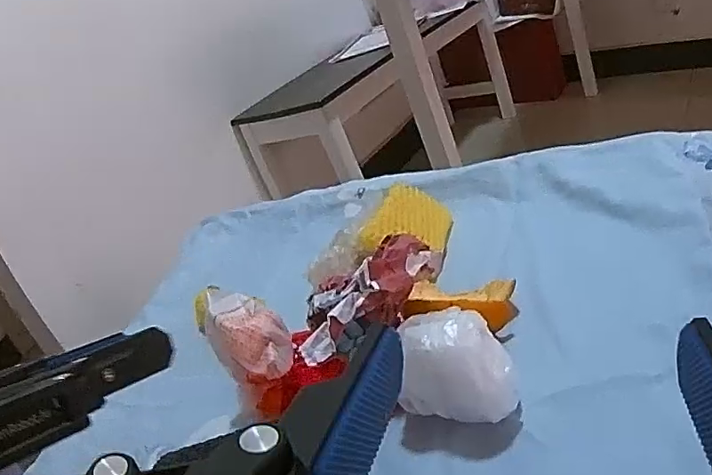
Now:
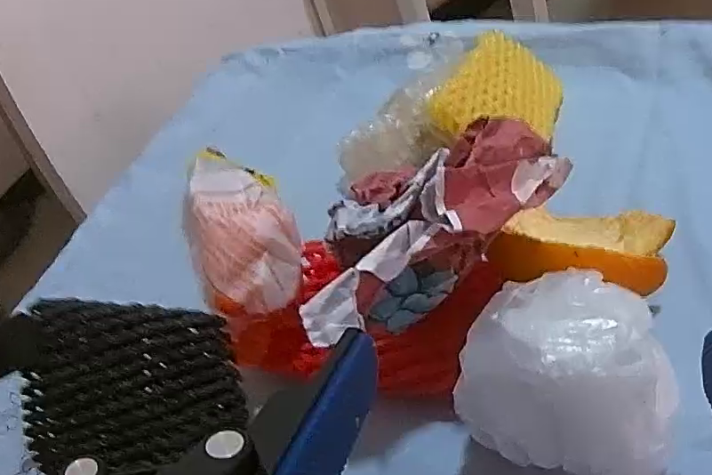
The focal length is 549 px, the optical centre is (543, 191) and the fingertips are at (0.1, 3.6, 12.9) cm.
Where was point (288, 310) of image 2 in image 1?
[290, 373]
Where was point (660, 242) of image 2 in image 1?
[509, 293]
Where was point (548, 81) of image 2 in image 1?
[440, 211]
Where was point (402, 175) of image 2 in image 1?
[347, 276]
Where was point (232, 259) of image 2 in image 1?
[252, 348]
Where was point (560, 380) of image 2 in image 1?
[435, 354]
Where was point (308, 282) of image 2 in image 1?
[298, 354]
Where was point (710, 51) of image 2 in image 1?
[552, 170]
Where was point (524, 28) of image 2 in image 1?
[423, 176]
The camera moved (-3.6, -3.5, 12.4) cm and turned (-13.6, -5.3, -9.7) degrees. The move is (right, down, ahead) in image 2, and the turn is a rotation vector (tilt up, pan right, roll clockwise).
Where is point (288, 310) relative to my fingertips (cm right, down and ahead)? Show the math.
In image 1: (290, 373)
Lens distortion: too large to triangulate
Depth ≈ 17.0 cm
Right of the camera ≈ -8.7 cm
Down from the camera ≈ 4.1 cm
From the fingertips = (right, down, depth) − fingertips = (-8.7, 4.1, 17.0) − (0.1, 3.6, 12.9) = (-8.8, 0.5, 4.1) cm
If I closed now, would that point be between the fingertips? no
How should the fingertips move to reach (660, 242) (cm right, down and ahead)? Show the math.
In image 1: (509, 293)
Lens distortion: small
With the camera's turn undone = (509, 293) rotated by (13.6, 5.3, 9.7) degrees = (554, 159)
Shift in x = 554 − 660 = -106 px
Pixels from centre = 554 − 543 = 11 px
Depth = (focal length × move right − pixels from centre × move ahead) / shift = (549 × (-3.6) − 11 × 12.4) / (-106) = (-1976.4 − 136.4) / (-106) = -2112.8 / (-106) = 19.9 cm
Right of the camera = (x − centre x) × depth / focal length = (660 − 543) × 19.9 / 549 = 4.2 cm
Down from the camera = (y − centre y) × depth / focal length = (242 − 191) × 19.9 / 549 = 1.8 cm
From the fingertips = (right, down, depth) − fingertips = (4.2, 1.8, 19.9) − (0.1, 3.6, 12.9) = (4.1, -1.8, 7.0) cm
If I closed now, would that point be between the fingertips? no
